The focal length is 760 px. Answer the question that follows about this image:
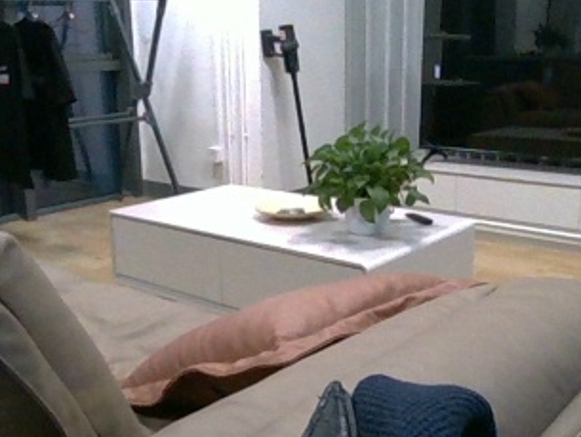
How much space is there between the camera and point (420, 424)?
0.08m

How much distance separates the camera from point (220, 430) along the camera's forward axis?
65.7cm

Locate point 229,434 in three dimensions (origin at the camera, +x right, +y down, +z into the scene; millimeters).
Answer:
(-53, 186, 644)

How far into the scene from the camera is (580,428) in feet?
2.58

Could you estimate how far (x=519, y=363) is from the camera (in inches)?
30.82

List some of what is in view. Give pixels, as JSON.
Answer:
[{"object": "white coffee table", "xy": [271, 231]}, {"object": "TV", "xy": [570, 60]}]

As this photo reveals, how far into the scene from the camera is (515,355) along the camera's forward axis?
31.28 inches

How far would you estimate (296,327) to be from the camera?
1004 mm

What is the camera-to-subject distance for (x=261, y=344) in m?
0.98

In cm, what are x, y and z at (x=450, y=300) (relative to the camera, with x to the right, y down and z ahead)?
(21.6, 11.2, 103.1)

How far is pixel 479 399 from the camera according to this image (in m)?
0.09
